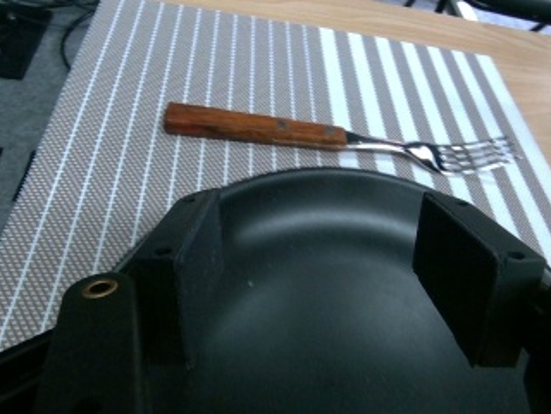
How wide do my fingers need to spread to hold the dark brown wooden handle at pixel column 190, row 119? Roughly 1.5 cm.
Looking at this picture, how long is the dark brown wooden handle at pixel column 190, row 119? Roughly 9.8 cm.
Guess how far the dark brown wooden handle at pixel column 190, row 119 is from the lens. Roughly 19.4 cm.
